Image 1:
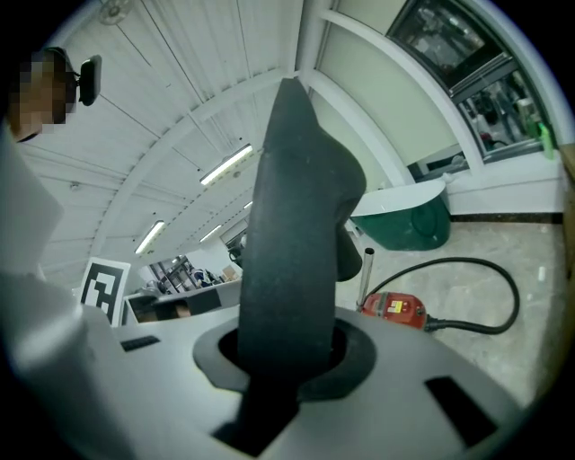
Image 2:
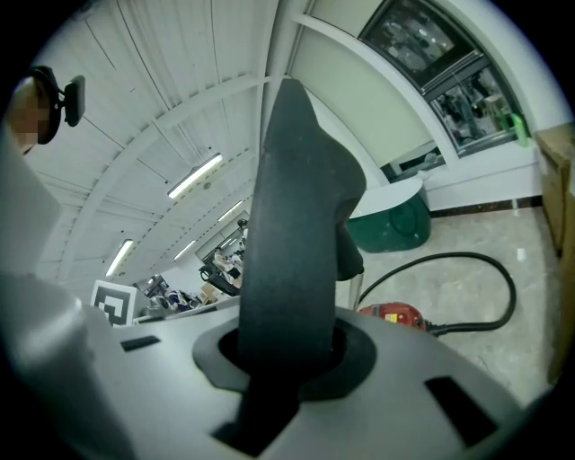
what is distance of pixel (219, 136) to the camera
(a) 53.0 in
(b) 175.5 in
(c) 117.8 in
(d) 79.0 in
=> (d)
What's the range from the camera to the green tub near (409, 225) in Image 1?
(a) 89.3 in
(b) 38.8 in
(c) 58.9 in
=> (b)
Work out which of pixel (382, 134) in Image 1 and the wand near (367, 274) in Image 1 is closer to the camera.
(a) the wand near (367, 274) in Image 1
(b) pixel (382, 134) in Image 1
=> (a)
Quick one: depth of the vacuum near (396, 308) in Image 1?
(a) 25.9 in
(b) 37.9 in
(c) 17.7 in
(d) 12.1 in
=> (c)
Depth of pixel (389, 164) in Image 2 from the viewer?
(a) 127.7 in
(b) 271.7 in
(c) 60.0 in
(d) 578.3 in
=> (c)
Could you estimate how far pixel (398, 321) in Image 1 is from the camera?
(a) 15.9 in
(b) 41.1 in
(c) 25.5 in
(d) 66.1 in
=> (a)
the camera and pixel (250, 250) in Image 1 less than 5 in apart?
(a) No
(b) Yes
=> (b)
